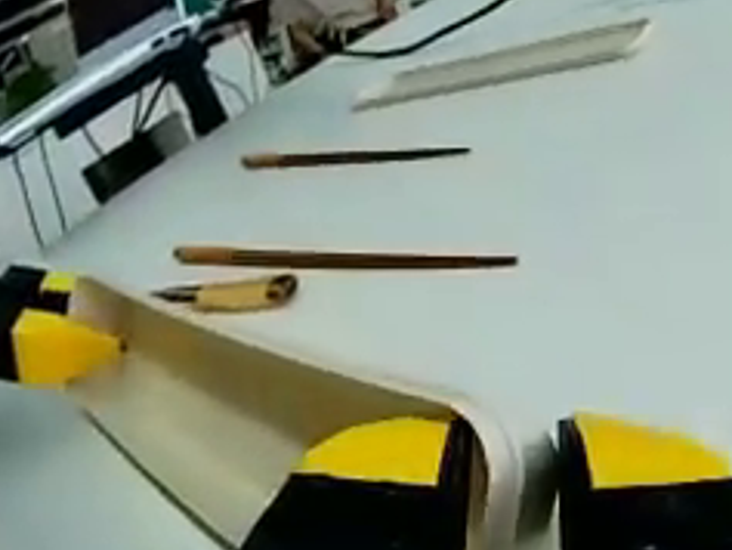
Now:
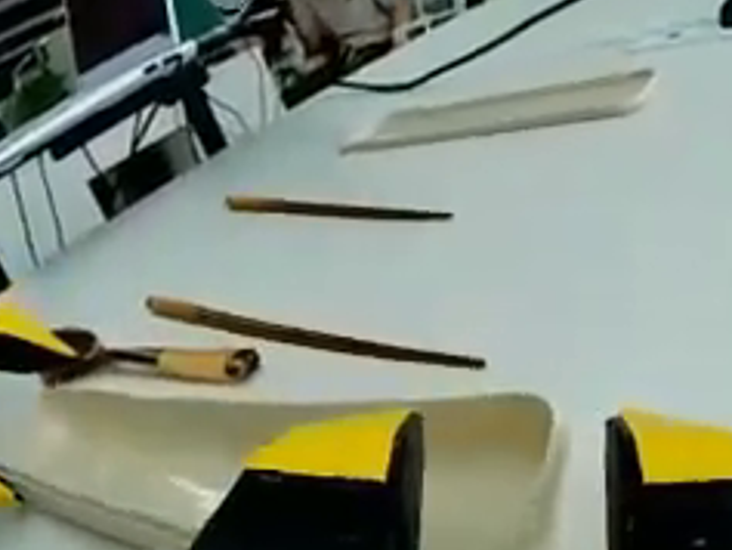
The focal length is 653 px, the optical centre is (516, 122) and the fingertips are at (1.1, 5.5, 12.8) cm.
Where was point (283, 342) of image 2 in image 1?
[320, 268]
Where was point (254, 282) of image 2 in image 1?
[283, 224]
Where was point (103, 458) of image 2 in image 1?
[151, 387]
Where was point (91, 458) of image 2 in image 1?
[138, 389]
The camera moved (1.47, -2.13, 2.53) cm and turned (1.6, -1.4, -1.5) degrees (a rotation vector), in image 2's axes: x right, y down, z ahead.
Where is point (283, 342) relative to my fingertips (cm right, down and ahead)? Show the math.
Same point in image 1: (320, 268)
Lens distortion: too large to triangulate
Depth by eye ~ 24.3 cm
Right of the camera ~ -9.5 cm
Down from the camera ~ 9.0 cm
Offset = (right, down, depth) - fingertips = (-9.5, 9.0, 24.3) - (1.1, 5.5, 12.8) = (-10.6, 3.5, 11.5) cm
Between the fingers? no
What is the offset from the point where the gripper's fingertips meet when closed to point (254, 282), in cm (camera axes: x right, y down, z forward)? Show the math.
Same point in image 1: (283, 224)
Lens distortion: too large to triangulate
Depth by eye ~ 31.0 cm
Right of the camera ~ -13.5 cm
Down from the camera ~ 8.3 cm
Offset = (right, down, depth) - fingertips = (-13.5, 8.3, 31.0) - (1.1, 5.5, 12.8) = (-14.6, 2.8, 18.2) cm
Between the fingers? no
